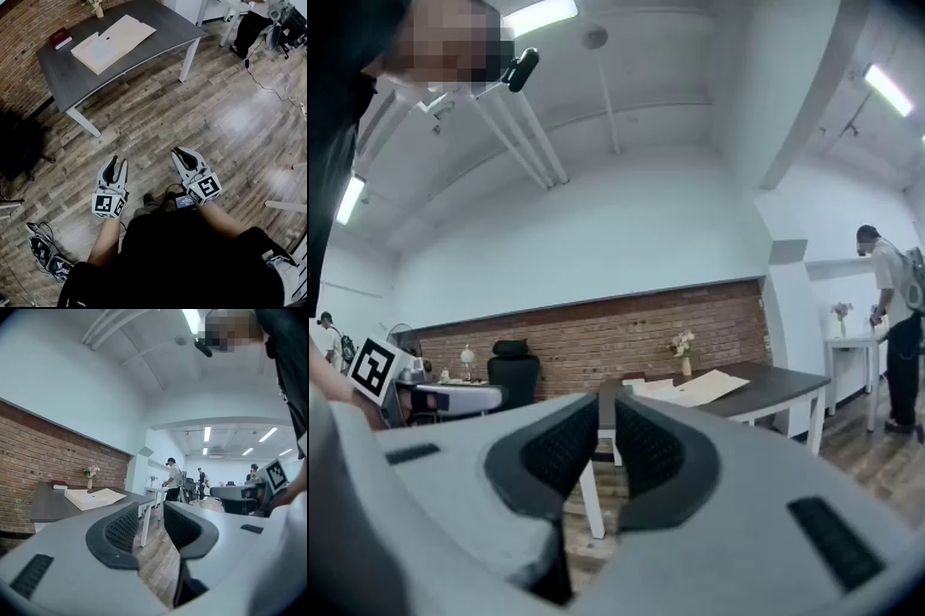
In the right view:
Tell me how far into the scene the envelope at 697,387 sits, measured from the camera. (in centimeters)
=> 90.3 centimeters.
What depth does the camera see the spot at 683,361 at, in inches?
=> 50.8 inches.
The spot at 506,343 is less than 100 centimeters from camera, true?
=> No.
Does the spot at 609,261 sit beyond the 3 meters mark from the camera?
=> No.
